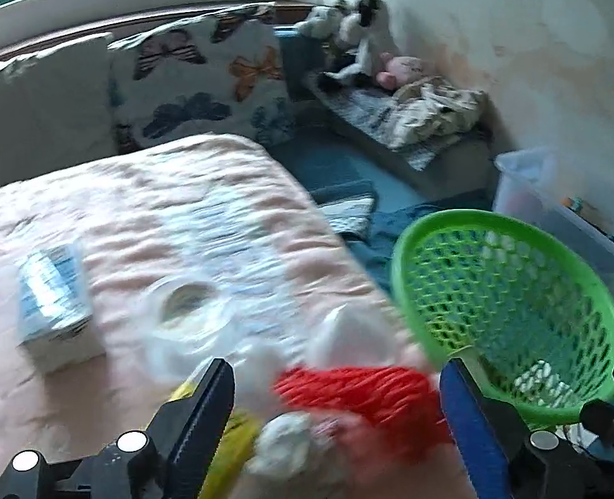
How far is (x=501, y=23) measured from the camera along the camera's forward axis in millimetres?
860

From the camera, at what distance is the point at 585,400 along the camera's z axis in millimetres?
281

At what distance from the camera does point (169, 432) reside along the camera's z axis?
8.2cm

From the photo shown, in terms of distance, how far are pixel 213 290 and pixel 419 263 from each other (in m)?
0.238

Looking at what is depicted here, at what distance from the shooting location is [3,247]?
353 millimetres

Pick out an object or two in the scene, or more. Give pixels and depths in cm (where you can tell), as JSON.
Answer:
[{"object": "green mesh basket", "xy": [506, 304]}, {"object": "blue-white carton", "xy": [54, 297], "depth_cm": 25.3}, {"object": "red foam net", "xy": [367, 395]}, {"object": "crumpled tissue", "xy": [290, 453], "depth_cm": 17.0}, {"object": "clear plastic lid", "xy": [185, 311]}]

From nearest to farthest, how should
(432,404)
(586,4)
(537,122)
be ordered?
(432,404)
(586,4)
(537,122)

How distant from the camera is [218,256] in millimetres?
364

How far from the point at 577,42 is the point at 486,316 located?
75.4 cm

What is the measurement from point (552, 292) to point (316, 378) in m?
0.360

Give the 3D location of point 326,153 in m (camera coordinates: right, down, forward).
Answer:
(0.061, -0.309, 1.232)

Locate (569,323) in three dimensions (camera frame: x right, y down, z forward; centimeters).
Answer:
(31.8, 8.7, 39.1)

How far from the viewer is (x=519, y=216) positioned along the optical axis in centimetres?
69.1

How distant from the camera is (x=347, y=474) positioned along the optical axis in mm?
187

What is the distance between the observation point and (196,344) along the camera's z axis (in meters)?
0.260

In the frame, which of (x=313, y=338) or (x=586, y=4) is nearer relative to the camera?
(x=313, y=338)

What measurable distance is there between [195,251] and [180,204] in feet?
0.290

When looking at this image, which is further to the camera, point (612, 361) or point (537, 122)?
point (537, 122)
